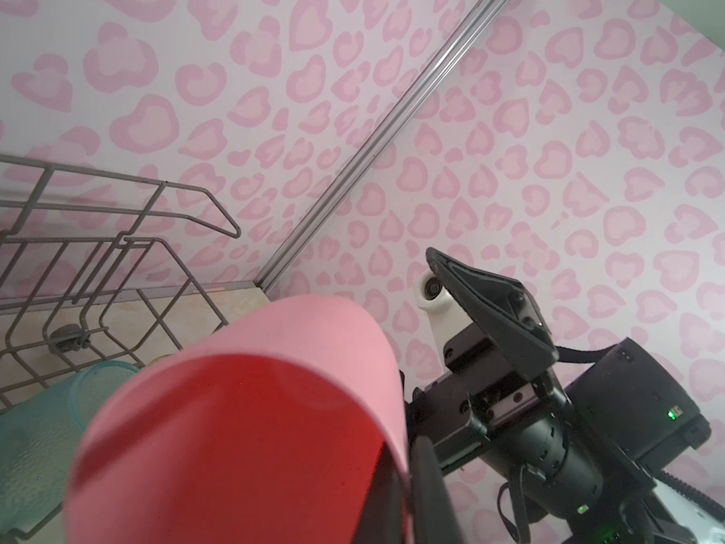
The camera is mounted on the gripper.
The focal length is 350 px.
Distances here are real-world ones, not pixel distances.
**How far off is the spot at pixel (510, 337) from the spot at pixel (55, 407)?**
roughly 29.6 centimeters

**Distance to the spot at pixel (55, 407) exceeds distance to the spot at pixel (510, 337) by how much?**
roughly 9.1 centimeters

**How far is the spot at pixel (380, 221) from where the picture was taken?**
roughly 78.3 centimeters

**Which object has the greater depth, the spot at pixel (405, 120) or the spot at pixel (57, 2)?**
the spot at pixel (405, 120)

